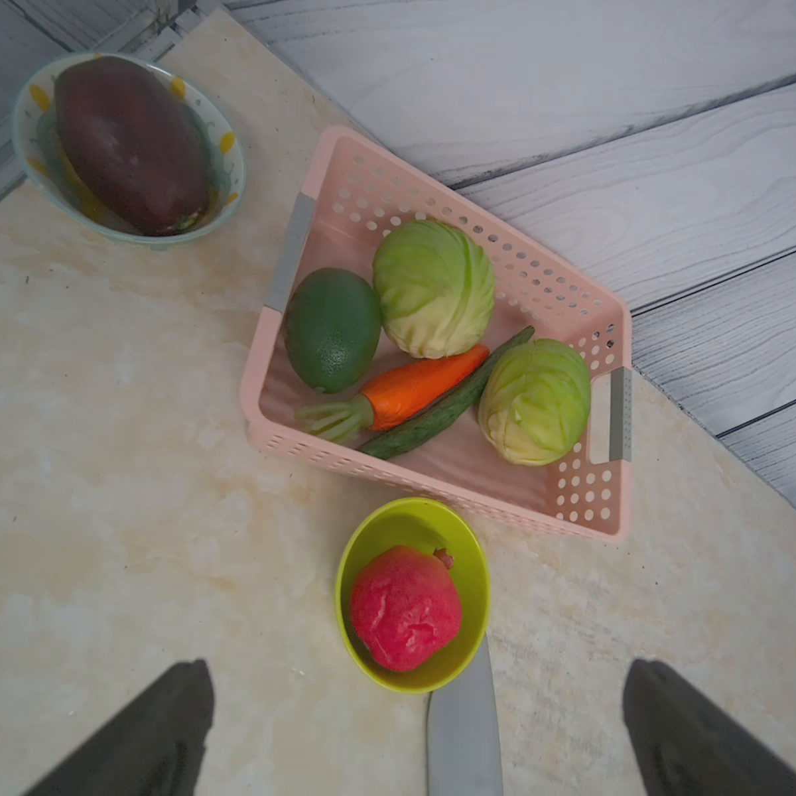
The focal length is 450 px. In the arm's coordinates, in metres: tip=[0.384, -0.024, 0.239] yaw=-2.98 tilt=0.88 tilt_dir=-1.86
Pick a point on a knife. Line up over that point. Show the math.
Knife: pixel (464, 743)
Where the gripper would land: (240, 597)
Offset right in the picture ≈ 0.162 m
Offset up in the picture ≈ -0.098 m
Picture right, in the arm's axes = (cos(yaw), sin(yaw)) = (cos(-2.98), sin(-2.98)) = (-0.987, -0.161)
Picture up, in the arm's axes = (-sin(yaw), cos(yaw)) = (0.161, -0.987)
Move = offset right * picture right + offset up * picture up = 0.162 * (-0.987, -0.161) + (-0.098) * (0.161, -0.987) = (-0.176, 0.071) m
Goal = tip + move = (0.384, -0.024) + (-0.176, 0.071) = (0.208, 0.047) m
Length of the move = sqrt((-0.176)^2 + 0.071^2) = 0.190 m
Lined up before moving (within 0.02 m)? 0.190 >= 0.02, so no
